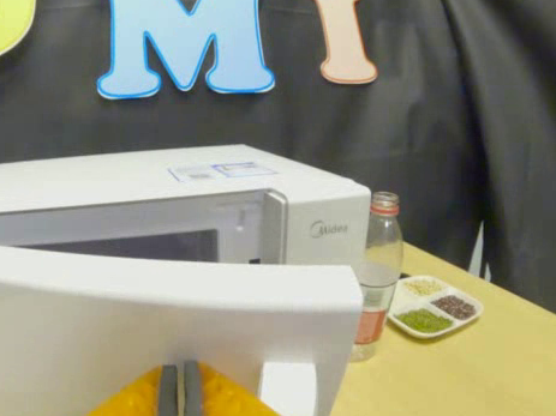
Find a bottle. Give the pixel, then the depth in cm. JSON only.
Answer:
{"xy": [377, 275], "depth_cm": 42.5}

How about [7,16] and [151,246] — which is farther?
[7,16]

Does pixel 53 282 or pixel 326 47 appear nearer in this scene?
pixel 53 282

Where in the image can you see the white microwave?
(129,178)

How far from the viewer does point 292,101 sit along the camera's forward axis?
835mm

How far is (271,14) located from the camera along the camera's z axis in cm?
76.6

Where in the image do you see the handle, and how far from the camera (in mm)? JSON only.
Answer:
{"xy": [292, 395], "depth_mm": 129}

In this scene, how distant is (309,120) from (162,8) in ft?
1.386

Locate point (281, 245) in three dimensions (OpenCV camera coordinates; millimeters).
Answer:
(3, 32, 289)

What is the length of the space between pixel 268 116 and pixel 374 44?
1.267ft

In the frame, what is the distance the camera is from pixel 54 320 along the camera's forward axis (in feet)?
0.438

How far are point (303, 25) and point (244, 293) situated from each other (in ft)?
2.790

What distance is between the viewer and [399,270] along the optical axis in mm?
434

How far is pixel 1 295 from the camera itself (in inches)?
5.06

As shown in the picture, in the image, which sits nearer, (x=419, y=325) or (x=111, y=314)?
(x=111, y=314)

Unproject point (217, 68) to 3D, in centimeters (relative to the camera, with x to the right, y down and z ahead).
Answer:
(-11.2, -32.5, 73.6)

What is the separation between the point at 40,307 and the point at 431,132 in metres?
1.013

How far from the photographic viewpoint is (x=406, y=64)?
0.932 m

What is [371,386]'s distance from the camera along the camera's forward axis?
419mm

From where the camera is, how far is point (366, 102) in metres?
0.898
